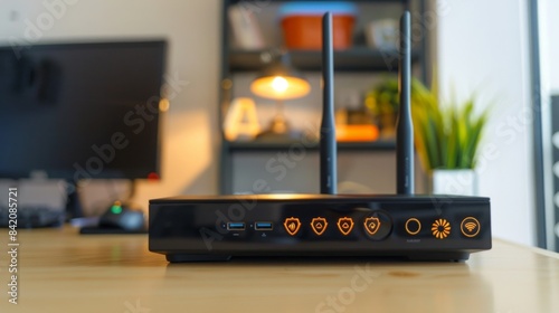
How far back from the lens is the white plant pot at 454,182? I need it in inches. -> Approximately 57.9 in
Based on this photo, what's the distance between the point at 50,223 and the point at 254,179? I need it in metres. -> Approximately 0.635 m
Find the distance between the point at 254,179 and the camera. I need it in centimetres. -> Approximately 177.7 cm
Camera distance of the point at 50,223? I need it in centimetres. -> Approximately 136.5 cm
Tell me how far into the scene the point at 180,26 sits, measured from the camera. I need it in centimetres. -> Approximately 179.5 cm
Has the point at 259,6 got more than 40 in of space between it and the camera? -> Yes
